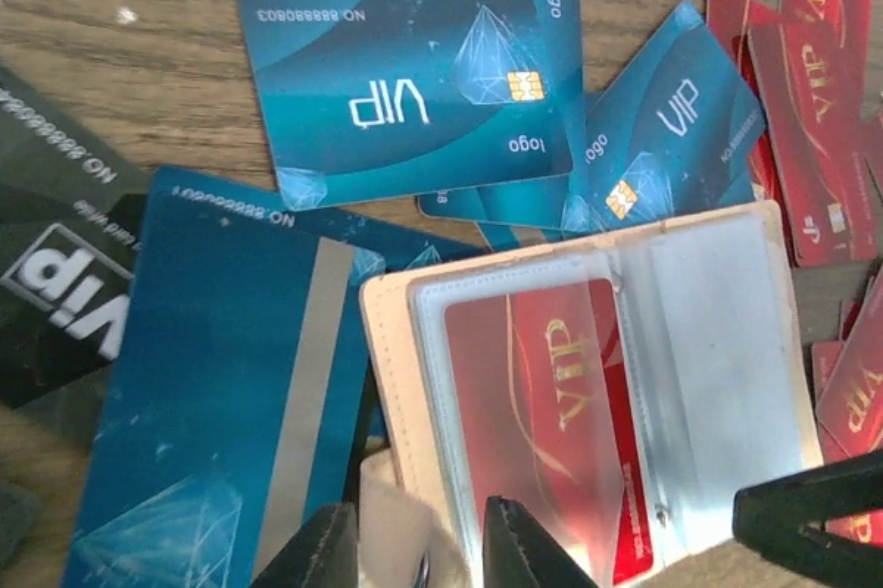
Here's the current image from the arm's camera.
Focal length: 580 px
the red credit card at 796,56 offset from the jaw tips along pointing direction - 167 millimeters
distance, fingertips to the pale card holder at 701,282 - 133 millimeters
the red credit card at 796,56 left-right relation to gripper - right
